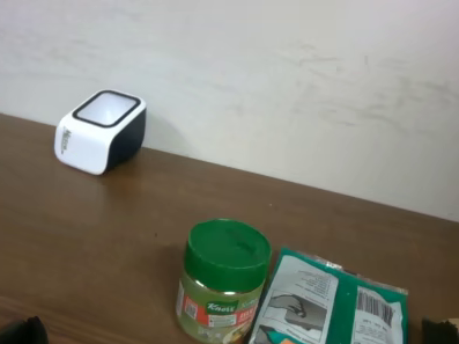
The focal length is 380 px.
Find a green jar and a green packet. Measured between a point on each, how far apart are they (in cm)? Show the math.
Green jar: at (229, 250), depth ≈ 27.5 cm
Green packet: at (332, 310), depth ≈ 33.9 cm
Difference in the image plane ≈ 11.3 cm
Depth difference = 33.9 - 27.5 = 6.4 cm
Total distance = √(difference in the image plane² + depth difference²) = √(11.3² + 6.4²) = 13.0 cm
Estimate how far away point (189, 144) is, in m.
0.630
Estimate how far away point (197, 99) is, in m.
0.591
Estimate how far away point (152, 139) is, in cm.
63.8
